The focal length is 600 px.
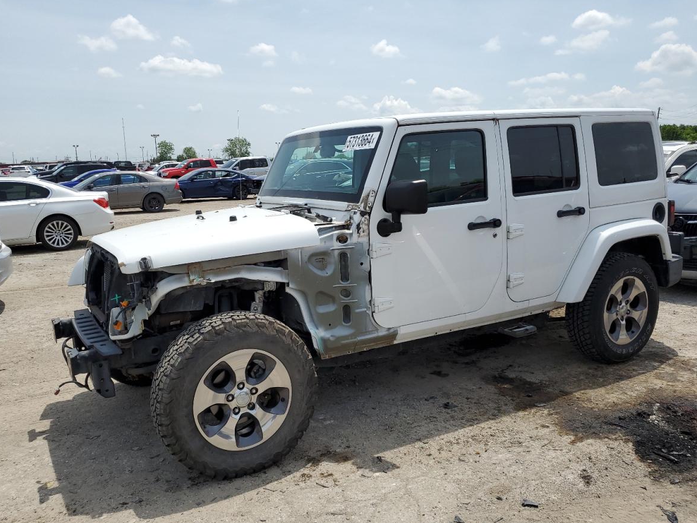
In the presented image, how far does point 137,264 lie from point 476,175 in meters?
2.37

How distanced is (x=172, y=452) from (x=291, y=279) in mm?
1182

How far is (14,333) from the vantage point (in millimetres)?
6501

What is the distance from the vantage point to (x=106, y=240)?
392 cm

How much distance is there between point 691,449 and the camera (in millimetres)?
3660

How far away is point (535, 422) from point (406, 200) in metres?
1.78

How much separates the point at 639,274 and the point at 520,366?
4.12 ft

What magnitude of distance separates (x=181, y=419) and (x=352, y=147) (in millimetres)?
2086

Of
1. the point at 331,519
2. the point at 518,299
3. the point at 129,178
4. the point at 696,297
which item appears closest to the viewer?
the point at 331,519

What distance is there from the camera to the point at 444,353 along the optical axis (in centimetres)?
557

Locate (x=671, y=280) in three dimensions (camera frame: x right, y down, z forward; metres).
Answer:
(2.85, 0.17, 5.31)

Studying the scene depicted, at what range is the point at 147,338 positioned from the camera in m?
3.66

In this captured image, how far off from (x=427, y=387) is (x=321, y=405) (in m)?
0.88

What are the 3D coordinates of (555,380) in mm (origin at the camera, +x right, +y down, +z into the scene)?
(1670, 954, 4852)

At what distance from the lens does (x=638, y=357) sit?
5343 millimetres

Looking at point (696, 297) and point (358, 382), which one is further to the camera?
point (696, 297)

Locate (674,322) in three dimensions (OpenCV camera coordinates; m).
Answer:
(3.50, 0.65, 6.46)

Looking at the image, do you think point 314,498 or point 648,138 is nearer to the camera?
point 314,498

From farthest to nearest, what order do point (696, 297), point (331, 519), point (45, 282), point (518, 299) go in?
point (45, 282) → point (696, 297) → point (518, 299) → point (331, 519)

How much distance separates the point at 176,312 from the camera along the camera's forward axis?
12.2 ft

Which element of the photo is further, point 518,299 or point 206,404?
point 518,299

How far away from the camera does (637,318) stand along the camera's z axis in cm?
513

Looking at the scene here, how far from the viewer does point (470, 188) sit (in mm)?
4257
